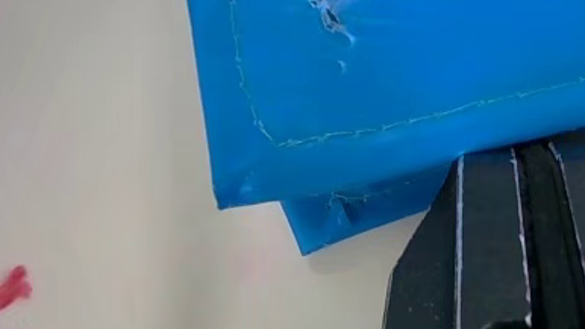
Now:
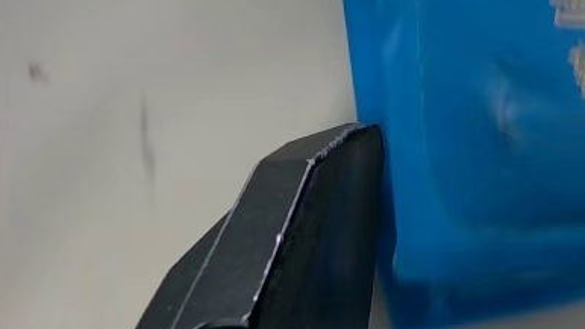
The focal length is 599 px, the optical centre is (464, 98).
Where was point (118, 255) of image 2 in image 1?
out of view
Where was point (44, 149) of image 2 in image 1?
out of view
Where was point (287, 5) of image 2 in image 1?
out of view
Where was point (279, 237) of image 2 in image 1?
on the gripper
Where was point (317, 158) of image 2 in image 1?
on the gripper
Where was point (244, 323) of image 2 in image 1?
on the gripper
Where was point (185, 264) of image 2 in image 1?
on the gripper
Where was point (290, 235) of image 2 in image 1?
on the gripper
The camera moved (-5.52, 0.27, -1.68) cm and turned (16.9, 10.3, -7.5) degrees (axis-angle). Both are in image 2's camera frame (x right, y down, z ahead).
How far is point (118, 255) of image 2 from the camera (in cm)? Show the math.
In image 1: out of view, so can't triangulate
Depth by eye: about 8.9 cm
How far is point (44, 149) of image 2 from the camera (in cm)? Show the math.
In image 1: out of view, so can't triangulate
Depth by eye: about 9.4 cm
